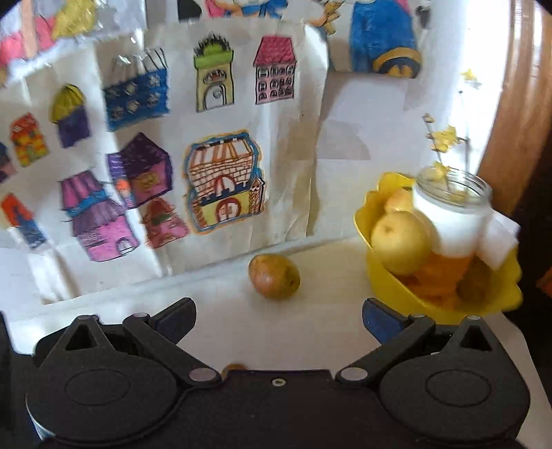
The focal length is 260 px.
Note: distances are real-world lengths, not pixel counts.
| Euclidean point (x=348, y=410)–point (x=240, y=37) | 22.2 centimeters |
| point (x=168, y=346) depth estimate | 6.5 centimeters |
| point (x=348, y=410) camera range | 4.3 centimeters |
